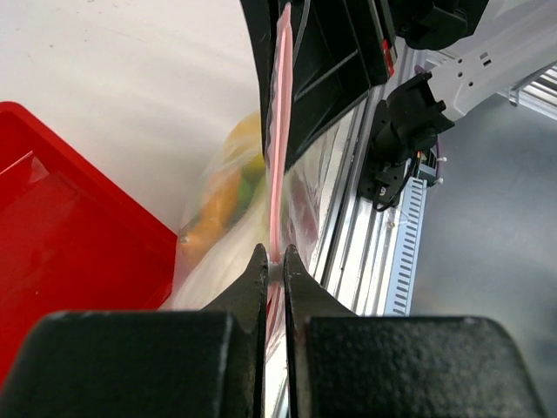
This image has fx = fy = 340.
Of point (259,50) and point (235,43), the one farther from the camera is point (235,43).
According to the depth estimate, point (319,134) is 0.185 meters from the camera.
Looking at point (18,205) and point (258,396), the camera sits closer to point (258,396).
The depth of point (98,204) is 0.439 meters.
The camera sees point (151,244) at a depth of 0.430 meters.
